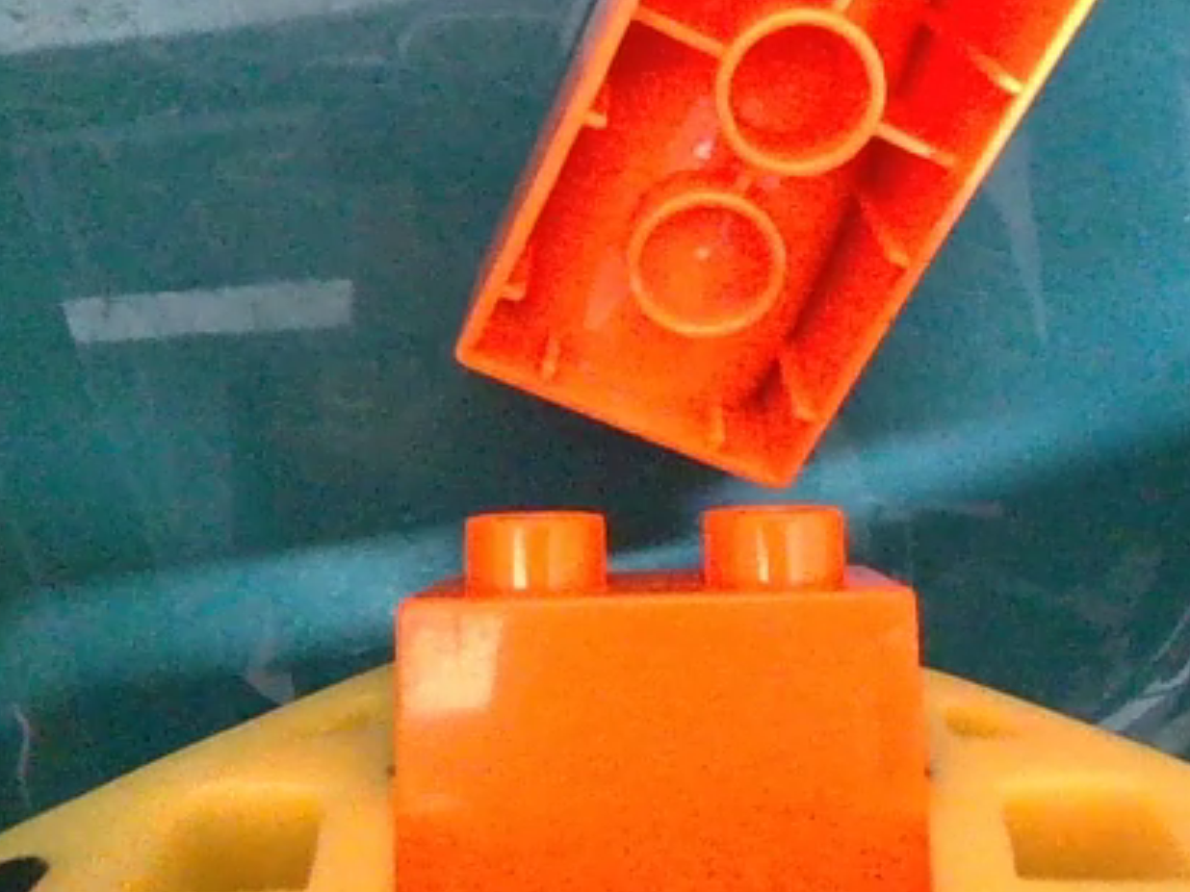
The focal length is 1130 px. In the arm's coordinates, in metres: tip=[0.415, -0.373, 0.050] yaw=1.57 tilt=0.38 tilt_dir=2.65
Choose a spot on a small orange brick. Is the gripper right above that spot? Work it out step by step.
Small orange brick: pixel (651, 746)
Spot straight below the gripper: (661, 727)
Gap right in the image ≈ -0.006 m
Gap up in the image ≈ 0.014 m
Image right, in the arm's axes = (cos(yaw), sin(yaw)) = (cos(1.57), sin(1.57)) = (0.001, 1.000)
Image up, in the arm's axes = (-sin(yaw), cos(yaw)) = (-1.000, 0.001)
Move = gap right × image right + gap up × image up = -0.006 × (0.001, 1.000) + 0.014 × (-1.000, 0.001) = (-0.014, -0.006) m
Goal = tip + move = (0.415, -0.373) + (-0.014, -0.006) = (0.401, -0.379) m
Length of the move = √((-0.014)² + (-0.006)²) = 0.015 m
Lined up (within 0.02 m)? 0.015 < 0.02, so yes
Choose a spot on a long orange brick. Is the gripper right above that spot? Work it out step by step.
Long orange brick: pixel (833, 56)
Spot straight below the gripper: (661, 727)
Gap right in the image ≈ 0.012 m
Gap up in the image ≈ 0.054 m
Image right, in the arm's axes = (cos(yaw), sin(yaw)) = (cos(1.57), sin(1.57)) = (0.001, 1.000)
Image up, in the arm's axes = (-sin(yaw), cos(yaw)) = (-1.000, 0.001)
Move = gap right × image right + gap up × image up = 0.012 × (0.001, 1.000) + 0.054 × (-1.000, 0.001) = (-0.054, 0.012) m
Goal = tip + move = (0.415, -0.373) + (-0.054, 0.012) = (0.361, -0.361) m
Length of the move = √((-0.054)² + 0.012²) = 0.055 m
Lined up (within 0.02 m)? 0.055 ≥ 0.02, so no
